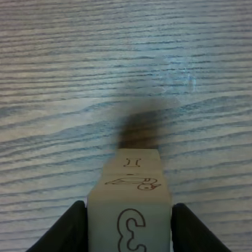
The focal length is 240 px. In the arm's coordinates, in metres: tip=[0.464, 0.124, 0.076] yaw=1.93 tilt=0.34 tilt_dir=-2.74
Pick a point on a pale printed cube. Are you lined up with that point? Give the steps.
Pale printed cube: at (128, 216)
Going straight down, the gripper lands at: (135, 214)
Offset right in the picture ~ -0.002 m
Offset up in the picture ~ 0.005 m
Picture right, in the arm's axes = (cos(yaw), sin(yaw)) = (cos(1.93), sin(1.93)) = (-0.352, 0.936)
Picture up, in the arm's axes = (-sin(yaw), cos(yaw)) = (-0.936, -0.352)
Move = offset right * picture right + offset up * picture up = -0.002 * (-0.352, 0.936) + 0.005 * (-0.936, -0.352) = (-0.004, -0.004) m
Goal = tip + move = (0.464, 0.124) + (-0.004, -0.004) = (0.460, 0.120) m
Length of the move = sqrt((-0.004)**2 + (-0.004)**2) = 0.006 m
Lined up (within 0.02 m)? 0.006 < 0.02, so yes
